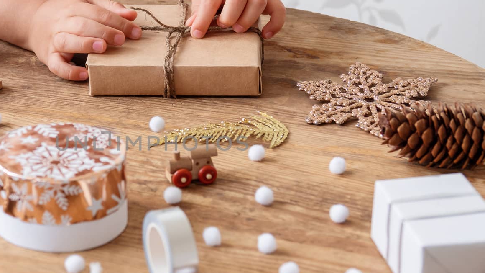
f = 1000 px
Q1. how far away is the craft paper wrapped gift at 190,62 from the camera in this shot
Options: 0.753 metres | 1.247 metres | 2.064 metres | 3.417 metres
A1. 0.753 metres

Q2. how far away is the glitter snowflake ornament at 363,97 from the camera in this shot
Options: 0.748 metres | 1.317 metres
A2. 0.748 metres

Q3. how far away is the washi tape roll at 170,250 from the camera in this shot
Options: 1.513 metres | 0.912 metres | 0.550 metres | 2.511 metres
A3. 0.550 metres

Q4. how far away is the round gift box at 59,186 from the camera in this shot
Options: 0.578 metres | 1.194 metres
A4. 0.578 metres

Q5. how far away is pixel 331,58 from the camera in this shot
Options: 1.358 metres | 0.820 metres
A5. 0.820 metres

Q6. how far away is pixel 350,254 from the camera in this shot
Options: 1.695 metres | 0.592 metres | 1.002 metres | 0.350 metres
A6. 0.592 metres

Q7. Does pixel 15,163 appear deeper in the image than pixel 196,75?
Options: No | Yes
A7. No

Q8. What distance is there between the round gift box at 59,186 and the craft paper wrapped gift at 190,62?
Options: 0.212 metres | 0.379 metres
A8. 0.212 metres

